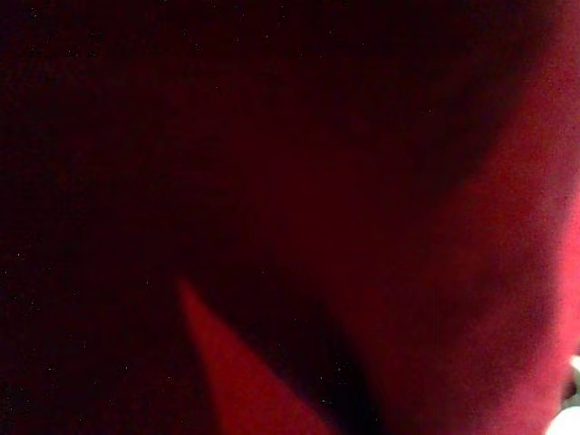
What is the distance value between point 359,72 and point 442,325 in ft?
0.13

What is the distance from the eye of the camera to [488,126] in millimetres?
51

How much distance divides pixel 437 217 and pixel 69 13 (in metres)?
0.06

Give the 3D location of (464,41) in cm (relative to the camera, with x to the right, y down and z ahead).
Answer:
(2.2, -2.3, 4.8)

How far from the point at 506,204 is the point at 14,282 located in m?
0.07

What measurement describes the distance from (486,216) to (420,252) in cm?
1.2

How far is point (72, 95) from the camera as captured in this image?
1.82 inches

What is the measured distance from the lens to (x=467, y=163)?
53 mm

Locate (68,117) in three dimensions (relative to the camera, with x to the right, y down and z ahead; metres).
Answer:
(-0.028, -0.013, 0.046)

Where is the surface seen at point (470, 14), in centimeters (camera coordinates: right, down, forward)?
(2.3, -2.7, 4.8)

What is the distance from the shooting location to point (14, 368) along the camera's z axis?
0.06 meters

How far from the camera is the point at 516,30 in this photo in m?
0.05

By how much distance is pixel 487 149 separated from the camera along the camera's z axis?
2.09 inches

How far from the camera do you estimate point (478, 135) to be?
0.05 meters

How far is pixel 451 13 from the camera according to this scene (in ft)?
0.17

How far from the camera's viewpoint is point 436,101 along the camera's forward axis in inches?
1.92

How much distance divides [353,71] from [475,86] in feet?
0.06
